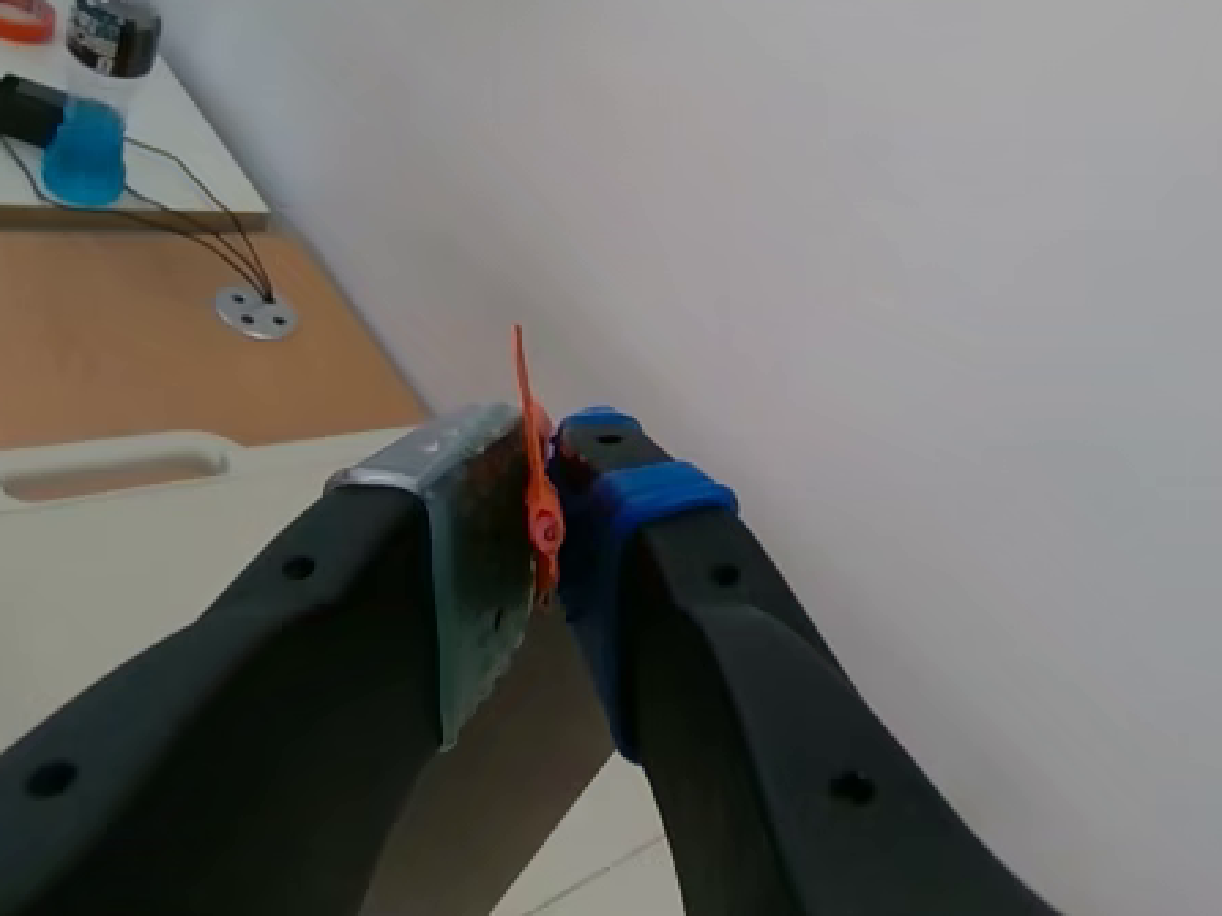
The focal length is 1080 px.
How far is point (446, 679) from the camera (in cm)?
11.0
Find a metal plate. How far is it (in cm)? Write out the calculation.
Pixel: (258, 318)
Edges: (216, 296), (294, 329)
Size in the image = sqrt((294 - 216)^2 + (329 - 296)^2) = 85 px
Actual size ≈ 7.5 cm
Distance = focal length * actual size / size in the image = 1080 * 7.5 / 85 = 95.3 cm
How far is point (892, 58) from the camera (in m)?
0.654
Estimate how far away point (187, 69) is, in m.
1.193
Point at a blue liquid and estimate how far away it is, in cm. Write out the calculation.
Pixel: (80, 162)
Edges: (83, 99), (83, 203)
Size in the image = 203 - 99 = 104 px
Actual size ≈ 9.1 cm
Distance = focal length * actual size / size in the image = 1080 * 9.1 / 104 = 94.5 cm
